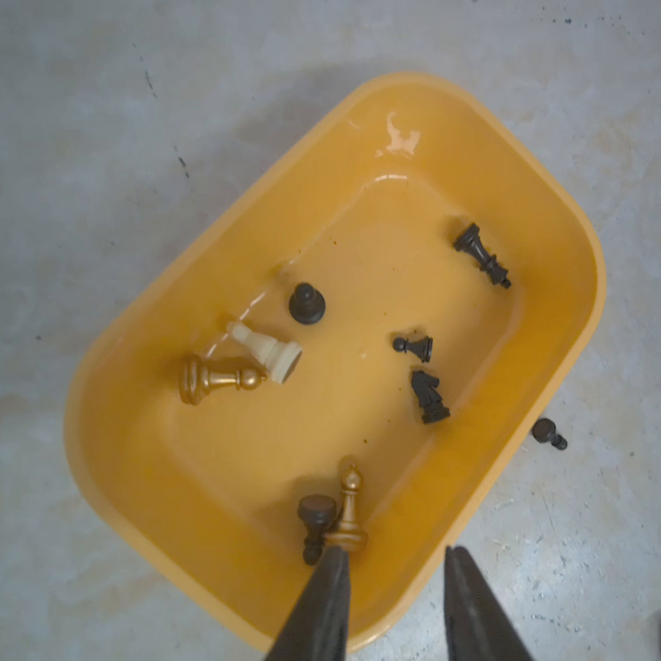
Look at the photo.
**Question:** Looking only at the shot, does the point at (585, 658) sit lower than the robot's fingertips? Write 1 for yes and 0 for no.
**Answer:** 1

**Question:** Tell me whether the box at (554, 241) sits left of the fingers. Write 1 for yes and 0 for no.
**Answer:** 0

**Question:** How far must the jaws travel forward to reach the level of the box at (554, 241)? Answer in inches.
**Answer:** 5.9 inches

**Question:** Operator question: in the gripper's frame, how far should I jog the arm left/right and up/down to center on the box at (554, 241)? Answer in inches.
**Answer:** 3.9 inches to the right and 1.6 inches up

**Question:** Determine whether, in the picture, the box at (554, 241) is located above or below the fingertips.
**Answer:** above

